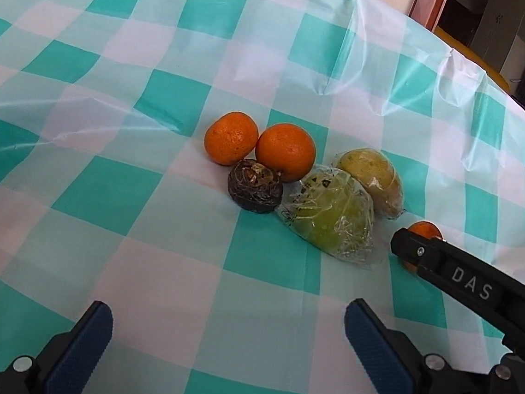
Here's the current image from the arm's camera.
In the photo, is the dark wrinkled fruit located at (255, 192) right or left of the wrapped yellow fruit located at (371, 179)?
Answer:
left
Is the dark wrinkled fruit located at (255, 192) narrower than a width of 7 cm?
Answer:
yes
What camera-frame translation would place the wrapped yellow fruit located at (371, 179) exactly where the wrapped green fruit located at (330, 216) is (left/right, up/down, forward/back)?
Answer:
left by 3.7 cm, down by 2.6 cm, back by 1.3 cm
